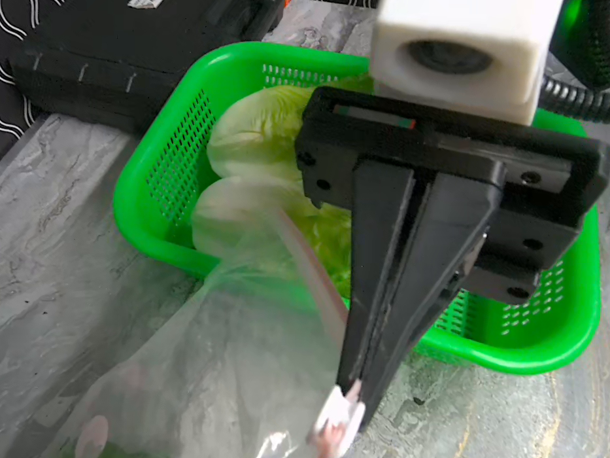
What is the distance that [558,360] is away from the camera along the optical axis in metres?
0.302

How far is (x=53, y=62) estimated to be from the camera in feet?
1.632

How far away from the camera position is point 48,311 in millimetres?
400

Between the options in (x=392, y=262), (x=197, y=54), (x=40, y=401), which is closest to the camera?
(x=392, y=262)

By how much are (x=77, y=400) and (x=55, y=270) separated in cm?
13.6

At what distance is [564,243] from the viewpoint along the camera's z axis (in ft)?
0.550

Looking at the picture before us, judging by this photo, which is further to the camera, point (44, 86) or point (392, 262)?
point (44, 86)

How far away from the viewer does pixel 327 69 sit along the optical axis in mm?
459

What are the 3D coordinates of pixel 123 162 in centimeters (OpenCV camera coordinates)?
(-22.2, -7.6, 51.1)

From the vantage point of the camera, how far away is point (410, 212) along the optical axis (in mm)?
164

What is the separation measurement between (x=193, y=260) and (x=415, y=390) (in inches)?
8.31

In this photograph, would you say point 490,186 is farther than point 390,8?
Yes

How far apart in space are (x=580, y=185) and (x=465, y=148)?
3.7cm

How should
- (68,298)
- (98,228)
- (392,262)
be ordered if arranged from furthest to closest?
(98,228) > (68,298) > (392,262)

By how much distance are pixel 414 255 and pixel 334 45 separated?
54.7 centimetres

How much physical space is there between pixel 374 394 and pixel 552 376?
31.4cm

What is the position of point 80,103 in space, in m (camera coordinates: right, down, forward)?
(-0.279, -0.146, 0.515)

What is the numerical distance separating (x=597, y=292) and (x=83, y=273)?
0.437 metres

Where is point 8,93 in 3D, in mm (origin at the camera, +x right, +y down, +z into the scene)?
(-389, -166, 533)

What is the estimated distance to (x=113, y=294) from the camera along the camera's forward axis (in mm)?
414

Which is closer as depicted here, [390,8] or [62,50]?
[390,8]

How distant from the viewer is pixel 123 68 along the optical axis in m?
0.487

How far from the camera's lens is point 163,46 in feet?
1.667
